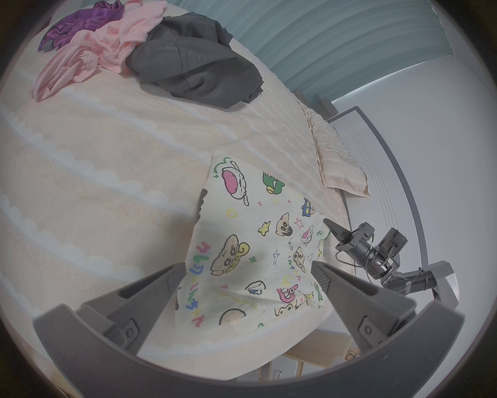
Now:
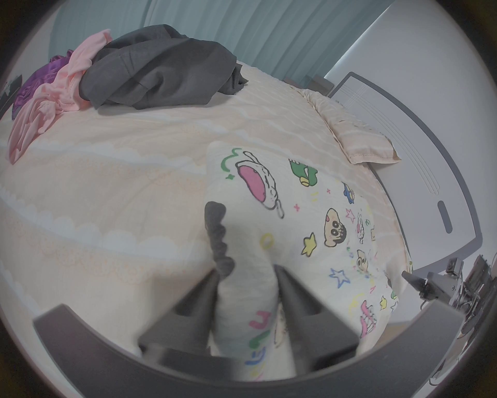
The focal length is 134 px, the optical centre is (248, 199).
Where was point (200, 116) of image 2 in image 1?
[220, 120]
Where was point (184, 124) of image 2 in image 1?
[208, 124]
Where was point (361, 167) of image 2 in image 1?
[332, 191]
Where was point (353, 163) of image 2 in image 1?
[326, 186]
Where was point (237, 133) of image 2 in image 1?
[243, 142]
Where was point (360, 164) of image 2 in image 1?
[332, 188]
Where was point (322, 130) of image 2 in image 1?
[309, 151]
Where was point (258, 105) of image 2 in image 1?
[264, 118]
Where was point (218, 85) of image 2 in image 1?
[241, 98]
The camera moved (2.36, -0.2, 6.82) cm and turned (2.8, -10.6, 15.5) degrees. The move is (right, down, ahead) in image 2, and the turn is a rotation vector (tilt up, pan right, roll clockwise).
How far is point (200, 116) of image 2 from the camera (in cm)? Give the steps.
Match in image 1: (220, 120)
Lens distortion: too large to triangulate
Estimated depth ≈ 16.5 cm
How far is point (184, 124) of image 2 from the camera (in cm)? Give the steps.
Match in image 1: (208, 124)
Lens distortion: too large to triangulate
Estimated depth ≈ 14.4 cm
